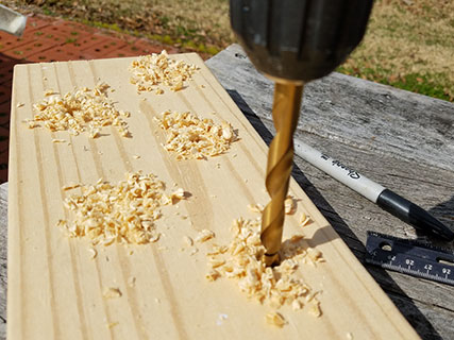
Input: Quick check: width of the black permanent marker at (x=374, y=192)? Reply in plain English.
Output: 10 mm or so.
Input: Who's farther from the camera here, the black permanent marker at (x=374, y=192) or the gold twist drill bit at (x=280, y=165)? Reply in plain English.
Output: the black permanent marker
